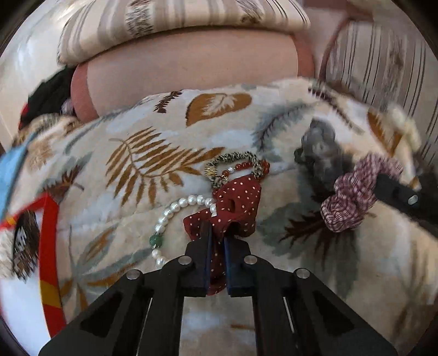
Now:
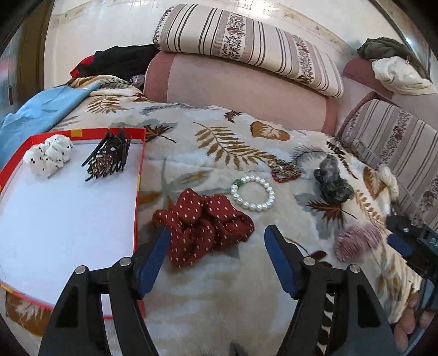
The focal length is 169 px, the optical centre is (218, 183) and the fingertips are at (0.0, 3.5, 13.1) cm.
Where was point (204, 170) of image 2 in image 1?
[108, 229]
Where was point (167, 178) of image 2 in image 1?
[74, 256]
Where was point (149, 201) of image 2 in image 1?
[66, 294]
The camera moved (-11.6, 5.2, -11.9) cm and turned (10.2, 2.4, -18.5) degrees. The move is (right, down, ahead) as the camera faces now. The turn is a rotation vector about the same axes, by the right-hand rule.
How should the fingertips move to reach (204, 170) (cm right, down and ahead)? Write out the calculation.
Match in image 1: (108, 229)
Lens distortion: too large to triangulate
Estimated depth ≈ 25.2 cm
Right of the camera = (x - centre x) · depth / focal length = (204 - 218) · 25.2 / 169 = -2.1 cm
Down from the camera = (y - centre y) · depth / focal length = (170 - 183) · 25.2 / 169 = -1.9 cm
Offset = (right, down, depth) - fingertips = (-2.1, -1.9, 25.2) - (0.0, 3.5, 13.1) = (-2.1, -5.4, 12.1) cm
Between the fingers? no
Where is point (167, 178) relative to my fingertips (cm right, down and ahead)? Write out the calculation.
Match in image 1: (74, 256)
Lens distortion: too large to triangulate
Estimated depth ≈ 22.2 cm
Right of the camera ≈ -6.9 cm
Down from the camera ≈ -0.7 cm
Offset = (right, down, depth) - fingertips = (-6.9, -0.7, 22.2) - (0.0, 3.5, 13.1) = (-6.9, -4.2, 9.1) cm
Between the fingers? no
